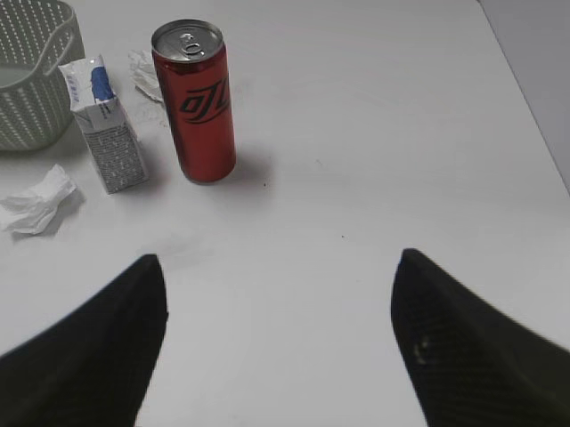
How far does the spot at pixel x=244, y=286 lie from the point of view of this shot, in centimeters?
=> 36.5 cm.
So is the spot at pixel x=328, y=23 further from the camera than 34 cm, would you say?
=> Yep.
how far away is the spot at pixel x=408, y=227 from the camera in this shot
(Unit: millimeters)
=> 400 mm.
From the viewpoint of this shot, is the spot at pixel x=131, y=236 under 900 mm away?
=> Yep.
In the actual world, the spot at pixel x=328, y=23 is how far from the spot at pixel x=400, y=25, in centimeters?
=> 9.8 cm.
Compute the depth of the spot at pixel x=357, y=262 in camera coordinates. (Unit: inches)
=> 14.9 in.
